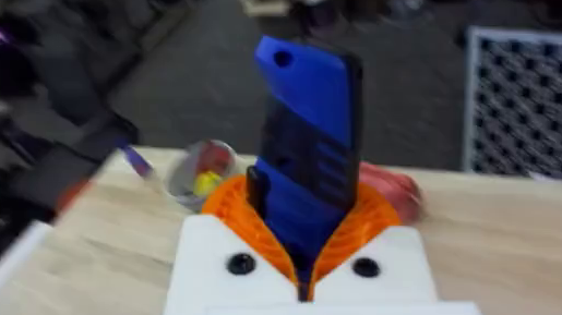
What distance separates the dark grey floor at <213, 62> from the camera? Reply in plain English.
The dark grey floor at <213, 62> is at a depth of 3.59 metres.
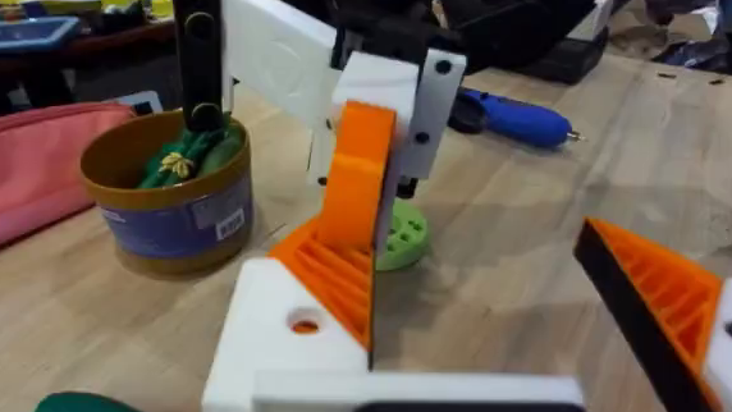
What distance separates pixel <544, 314> from the camera? Reply in plain English.
Pixel <544, 314> is at a depth of 0.37 metres.
